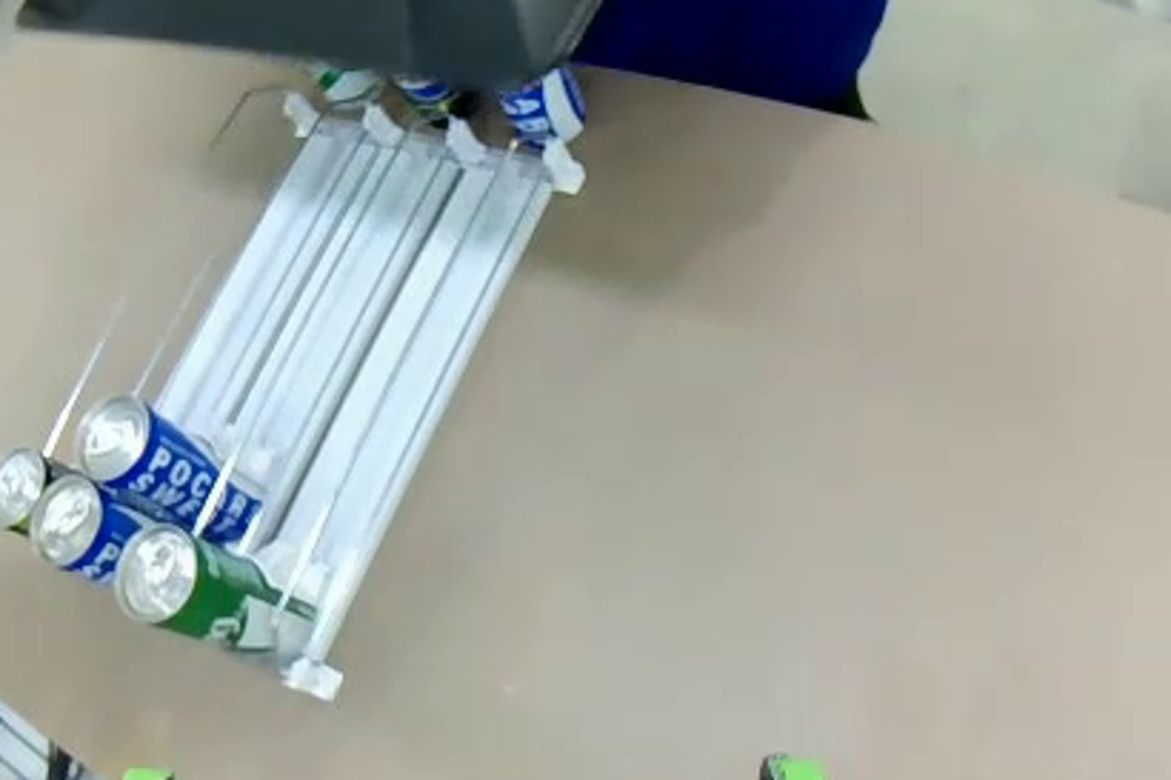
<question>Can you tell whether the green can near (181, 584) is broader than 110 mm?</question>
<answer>no</answer>
